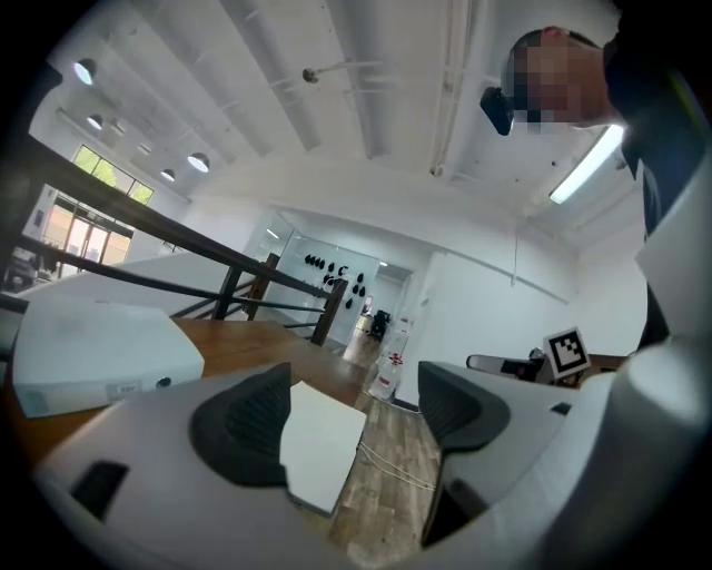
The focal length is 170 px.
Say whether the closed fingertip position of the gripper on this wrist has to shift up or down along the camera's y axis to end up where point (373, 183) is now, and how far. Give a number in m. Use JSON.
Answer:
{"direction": "up", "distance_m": 1.676}

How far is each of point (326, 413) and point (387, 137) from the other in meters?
3.243

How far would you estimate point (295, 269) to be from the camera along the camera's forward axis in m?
4.554

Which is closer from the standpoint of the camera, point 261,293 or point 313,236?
point 261,293

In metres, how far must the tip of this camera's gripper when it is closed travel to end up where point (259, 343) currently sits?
0.615

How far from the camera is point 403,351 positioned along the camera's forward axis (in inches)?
108.30

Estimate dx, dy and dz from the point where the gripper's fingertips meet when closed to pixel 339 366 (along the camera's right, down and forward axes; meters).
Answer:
(-0.080, 0.310, 0.566)

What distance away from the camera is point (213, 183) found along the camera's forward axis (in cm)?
364.0

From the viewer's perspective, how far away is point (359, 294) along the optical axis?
412.8cm

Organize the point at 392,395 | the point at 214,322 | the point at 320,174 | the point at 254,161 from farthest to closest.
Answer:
the point at 254,161 > the point at 320,174 > the point at 392,395 > the point at 214,322

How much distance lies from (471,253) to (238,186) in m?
4.949

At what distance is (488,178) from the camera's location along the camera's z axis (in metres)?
1.892

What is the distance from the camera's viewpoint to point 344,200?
2484mm

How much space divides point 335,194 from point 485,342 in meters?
3.083

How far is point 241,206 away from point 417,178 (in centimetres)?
375.8

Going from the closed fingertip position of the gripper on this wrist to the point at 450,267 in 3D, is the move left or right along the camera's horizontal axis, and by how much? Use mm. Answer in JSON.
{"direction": "right", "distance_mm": 1228}

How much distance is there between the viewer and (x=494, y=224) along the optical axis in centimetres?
195.7

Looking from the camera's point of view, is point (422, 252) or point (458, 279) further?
point (422, 252)

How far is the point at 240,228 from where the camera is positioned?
3.114 meters

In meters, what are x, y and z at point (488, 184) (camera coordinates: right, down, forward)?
(2.065, -1.544, 1.977)

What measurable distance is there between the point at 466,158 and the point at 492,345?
2599 mm

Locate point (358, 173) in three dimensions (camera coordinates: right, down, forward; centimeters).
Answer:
(3.9, -189.5, 257.6)

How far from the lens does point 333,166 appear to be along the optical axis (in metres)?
2.735

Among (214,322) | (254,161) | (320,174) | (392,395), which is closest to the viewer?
(214,322)

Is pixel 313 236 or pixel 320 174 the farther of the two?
pixel 313 236

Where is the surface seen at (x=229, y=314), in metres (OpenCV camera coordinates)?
(-1.939, 0.483, 2.181)

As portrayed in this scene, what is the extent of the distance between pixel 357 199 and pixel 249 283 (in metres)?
2.166
